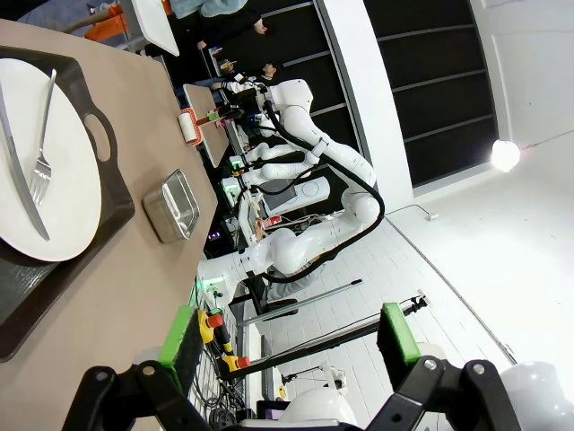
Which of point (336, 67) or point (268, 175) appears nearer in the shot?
point (268, 175)

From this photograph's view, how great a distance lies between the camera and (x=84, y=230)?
0.353 m

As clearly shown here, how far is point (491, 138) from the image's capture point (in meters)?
5.287

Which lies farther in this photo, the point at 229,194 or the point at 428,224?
the point at 428,224

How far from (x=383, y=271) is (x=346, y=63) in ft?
10.122

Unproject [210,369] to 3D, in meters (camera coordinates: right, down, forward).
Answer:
(-0.242, 0.475, 0.949)

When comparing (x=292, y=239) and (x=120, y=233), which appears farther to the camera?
(x=292, y=239)

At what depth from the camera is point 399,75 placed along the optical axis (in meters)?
4.716

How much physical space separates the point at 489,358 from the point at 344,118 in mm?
4115

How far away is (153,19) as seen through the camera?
1110 mm

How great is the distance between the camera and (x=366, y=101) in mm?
4737

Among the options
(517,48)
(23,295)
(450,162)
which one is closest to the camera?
(23,295)

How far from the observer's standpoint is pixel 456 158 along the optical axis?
210.84 inches

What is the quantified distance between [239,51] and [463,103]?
3.945 metres

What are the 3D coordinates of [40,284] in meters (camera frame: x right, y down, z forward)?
(-0.256, 0.066, 0.268)

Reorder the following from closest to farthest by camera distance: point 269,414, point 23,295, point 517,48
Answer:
point 23,295, point 269,414, point 517,48

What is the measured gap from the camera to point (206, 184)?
1175mm

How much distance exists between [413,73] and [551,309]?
4.094 m

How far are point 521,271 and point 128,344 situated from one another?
3.765m

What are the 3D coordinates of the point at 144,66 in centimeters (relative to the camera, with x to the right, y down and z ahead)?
(-42.1, -45.7, 83.6)

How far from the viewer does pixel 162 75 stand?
1.011m

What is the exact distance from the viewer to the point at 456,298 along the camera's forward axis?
3022 millimetres

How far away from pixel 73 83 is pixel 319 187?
168.12 inches
